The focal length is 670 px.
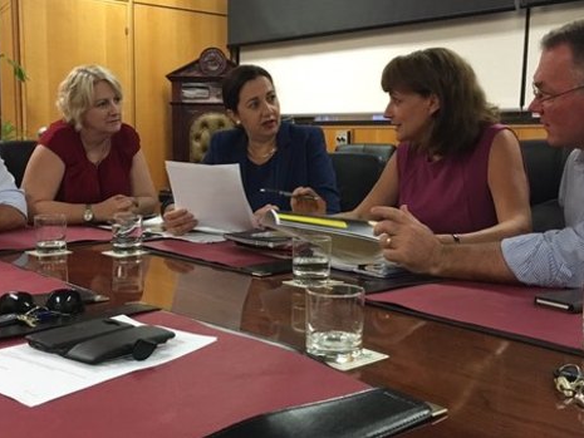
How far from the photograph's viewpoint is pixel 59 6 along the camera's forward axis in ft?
17.3

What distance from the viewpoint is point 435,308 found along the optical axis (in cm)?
118

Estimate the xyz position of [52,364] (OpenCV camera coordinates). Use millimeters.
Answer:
(-303, 184, 837)

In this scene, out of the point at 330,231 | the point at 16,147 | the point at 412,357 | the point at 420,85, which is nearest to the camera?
the point at 412,357

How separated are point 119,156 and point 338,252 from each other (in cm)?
149

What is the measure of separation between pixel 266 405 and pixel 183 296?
55 cm

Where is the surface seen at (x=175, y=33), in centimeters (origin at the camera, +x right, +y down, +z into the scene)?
(-105, -166, 598)

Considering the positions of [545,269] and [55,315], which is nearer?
[55,315]

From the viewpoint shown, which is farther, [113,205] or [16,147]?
[16,147]

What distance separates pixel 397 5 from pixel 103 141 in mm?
2816

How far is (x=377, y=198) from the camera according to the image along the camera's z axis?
2274mm

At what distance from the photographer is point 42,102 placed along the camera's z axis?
5247 mm

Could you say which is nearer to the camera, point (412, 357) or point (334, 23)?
point (412, 357)

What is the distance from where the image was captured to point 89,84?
2.66 meters

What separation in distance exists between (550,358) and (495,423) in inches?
10.2

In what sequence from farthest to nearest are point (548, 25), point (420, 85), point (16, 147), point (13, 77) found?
point (13, 77)
point (548, 25)
point (16, 147)
point (420, 85)

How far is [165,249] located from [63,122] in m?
1.19

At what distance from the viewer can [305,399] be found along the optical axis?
0.75 meters

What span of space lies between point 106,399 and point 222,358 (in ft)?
0.61

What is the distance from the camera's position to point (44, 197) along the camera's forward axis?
253 centimetres

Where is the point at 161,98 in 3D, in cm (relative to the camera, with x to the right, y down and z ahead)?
(-116, -108, 595)

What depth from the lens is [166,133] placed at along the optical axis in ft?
19.7

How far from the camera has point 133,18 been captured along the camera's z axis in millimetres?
5719
